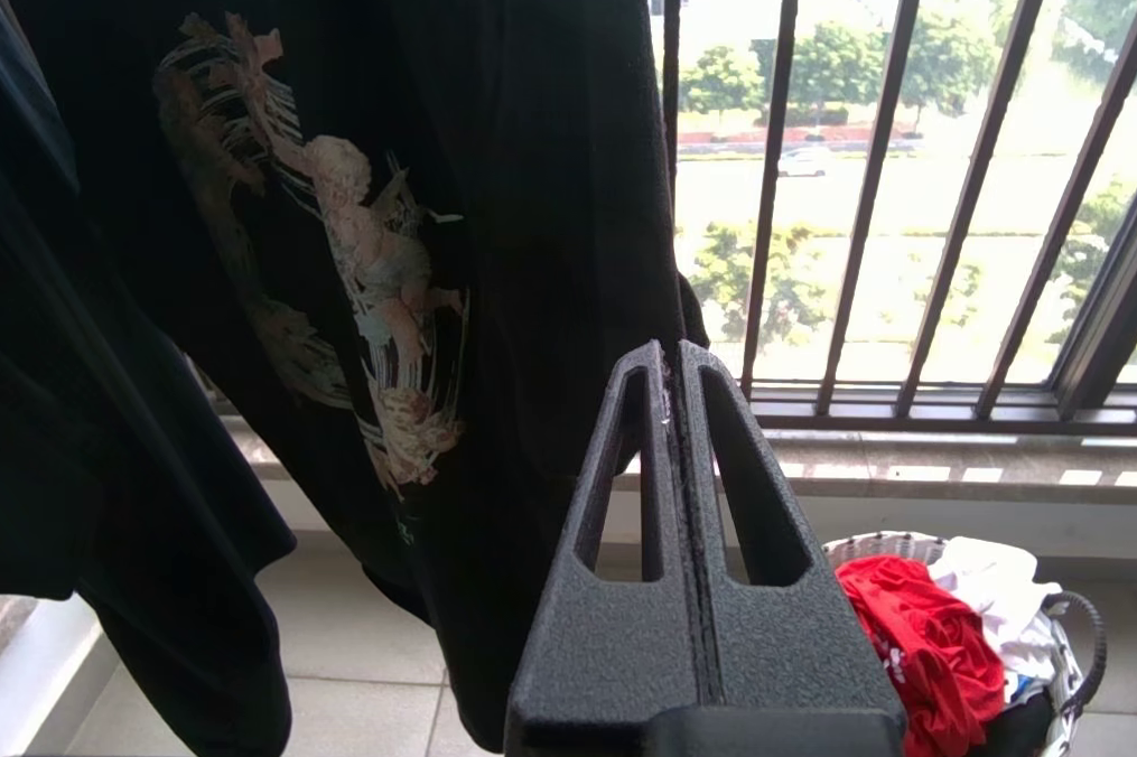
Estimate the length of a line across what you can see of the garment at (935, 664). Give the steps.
Physical size ≈ 23.7 cm
Endpoints: (894, 556), (968, 750)
Apparent size = √((968 − 894)² + (750 − 556)²) = 208 px
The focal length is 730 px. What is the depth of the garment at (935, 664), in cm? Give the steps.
Depth = focal length × physical size / apparent size = 730 × 23.7 / 208 = 83.2 cm
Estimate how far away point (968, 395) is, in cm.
116.3
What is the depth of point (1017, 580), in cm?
88.5
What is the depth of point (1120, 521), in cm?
114.8
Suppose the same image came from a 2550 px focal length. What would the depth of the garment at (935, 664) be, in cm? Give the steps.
Depth = focal length × physical size / apparent size = 2550 × 23.7 / 208 = 290.6 cm
